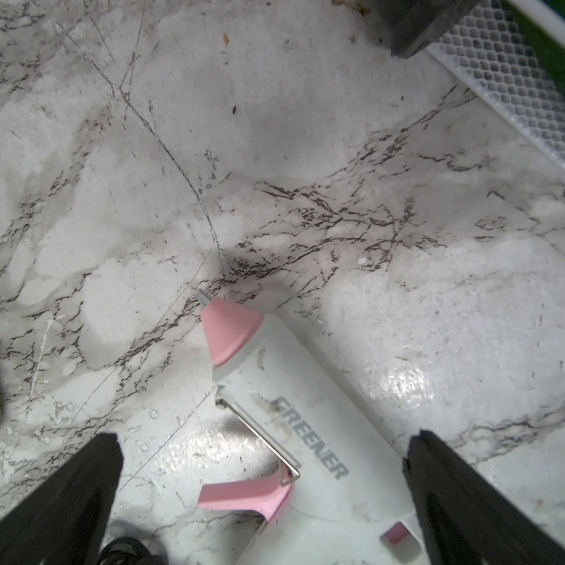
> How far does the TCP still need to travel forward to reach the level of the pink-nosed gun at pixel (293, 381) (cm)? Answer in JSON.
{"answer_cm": 4.1}
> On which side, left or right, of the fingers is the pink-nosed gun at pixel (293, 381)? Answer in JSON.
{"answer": "right"}
